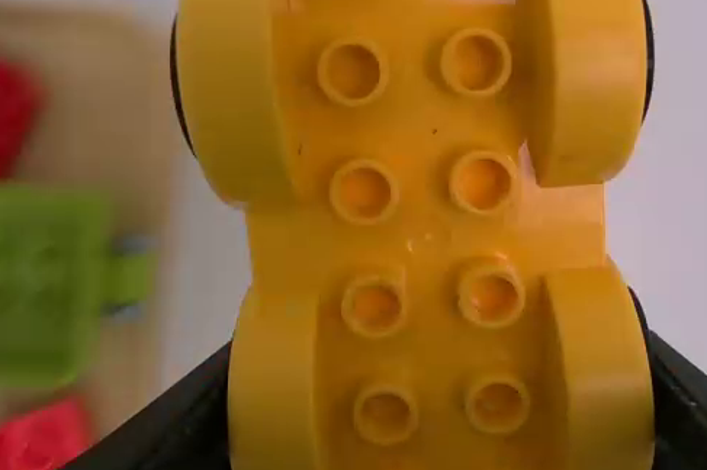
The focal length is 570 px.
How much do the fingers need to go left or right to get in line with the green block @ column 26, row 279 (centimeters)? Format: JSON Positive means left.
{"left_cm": 14.3}
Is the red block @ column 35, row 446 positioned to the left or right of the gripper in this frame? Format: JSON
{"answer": "left"}
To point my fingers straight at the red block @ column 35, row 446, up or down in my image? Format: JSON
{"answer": "down"}
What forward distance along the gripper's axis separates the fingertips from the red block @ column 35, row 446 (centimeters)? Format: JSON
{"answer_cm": 7.1}
